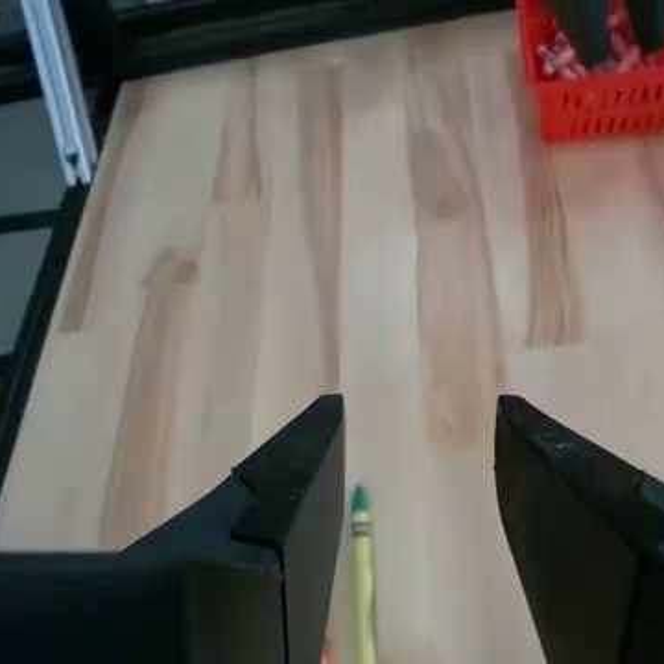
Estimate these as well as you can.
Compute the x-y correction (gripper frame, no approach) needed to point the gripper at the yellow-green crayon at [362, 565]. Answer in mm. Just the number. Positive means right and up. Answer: [-15, -135]
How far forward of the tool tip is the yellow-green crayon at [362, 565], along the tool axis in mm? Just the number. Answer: 116
